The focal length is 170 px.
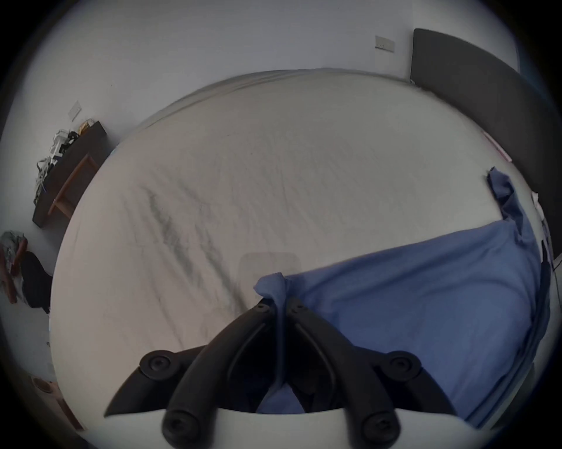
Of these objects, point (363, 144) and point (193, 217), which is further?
point (363, 144)

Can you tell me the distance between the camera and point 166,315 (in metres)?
0.112

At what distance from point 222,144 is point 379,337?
314 mm

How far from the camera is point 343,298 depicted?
10.9 centimetres

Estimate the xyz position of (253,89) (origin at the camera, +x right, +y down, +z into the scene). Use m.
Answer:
(-0.098, -0.477, 0.453)

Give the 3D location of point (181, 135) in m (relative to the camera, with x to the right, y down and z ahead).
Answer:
(-0.236, -0.214, 0.312)

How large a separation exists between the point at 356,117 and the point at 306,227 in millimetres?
265

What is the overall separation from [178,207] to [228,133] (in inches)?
6.82

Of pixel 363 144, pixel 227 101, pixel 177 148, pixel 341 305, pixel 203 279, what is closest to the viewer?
pixel 341 305

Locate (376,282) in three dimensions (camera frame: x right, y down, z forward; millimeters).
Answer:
(75, 45, 111)

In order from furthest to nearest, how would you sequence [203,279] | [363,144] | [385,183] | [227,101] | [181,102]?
1. [181,102]
2. [227,101]
3. [363,144]
4. [385,183]
5. [203,279]

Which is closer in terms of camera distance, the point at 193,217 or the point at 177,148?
the point at 193,217

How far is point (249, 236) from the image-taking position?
0.480 ft

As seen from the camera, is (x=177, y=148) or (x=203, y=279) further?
(x=177, y=148)

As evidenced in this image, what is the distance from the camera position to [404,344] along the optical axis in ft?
0.268

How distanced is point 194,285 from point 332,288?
115 mm

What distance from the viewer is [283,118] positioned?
0.885ft

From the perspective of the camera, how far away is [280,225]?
0.149 metres

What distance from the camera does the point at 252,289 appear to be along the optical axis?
0.397ft

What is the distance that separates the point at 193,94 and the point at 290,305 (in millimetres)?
1058

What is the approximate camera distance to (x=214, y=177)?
19.9 cm

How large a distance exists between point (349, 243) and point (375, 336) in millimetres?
79

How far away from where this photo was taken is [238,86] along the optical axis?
523mm
